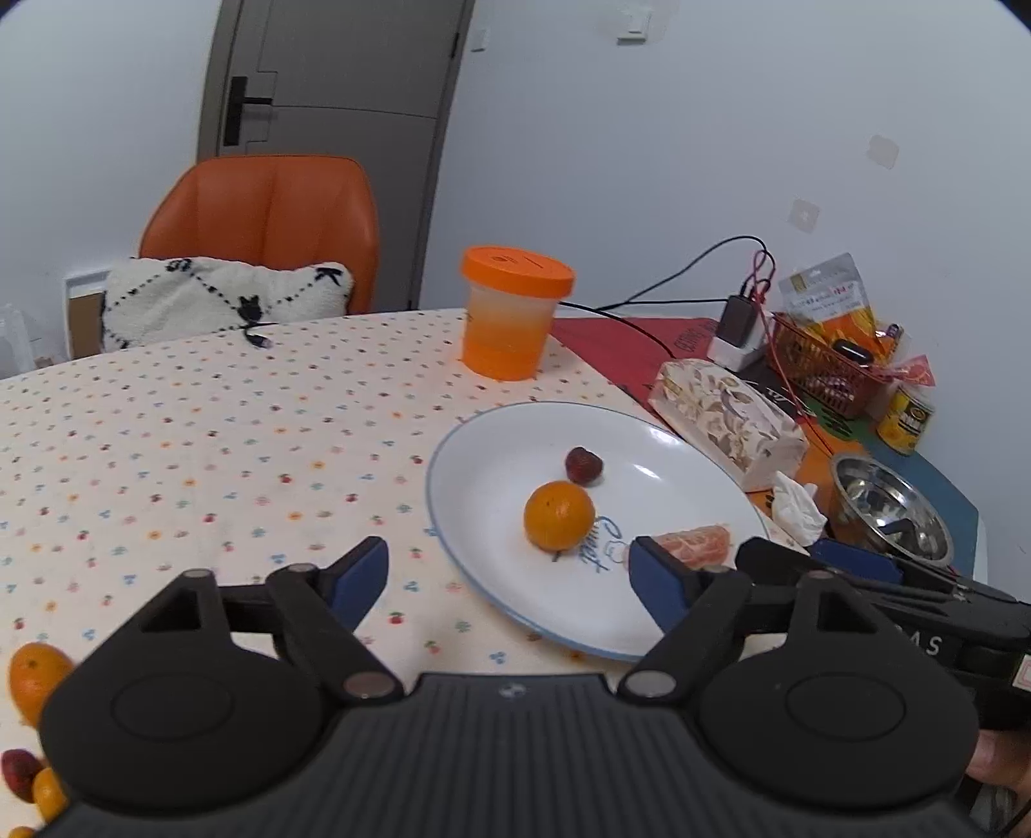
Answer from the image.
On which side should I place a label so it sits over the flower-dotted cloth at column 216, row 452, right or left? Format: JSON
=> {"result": "left"}
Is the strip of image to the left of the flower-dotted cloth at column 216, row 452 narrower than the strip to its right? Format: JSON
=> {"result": "yes"}
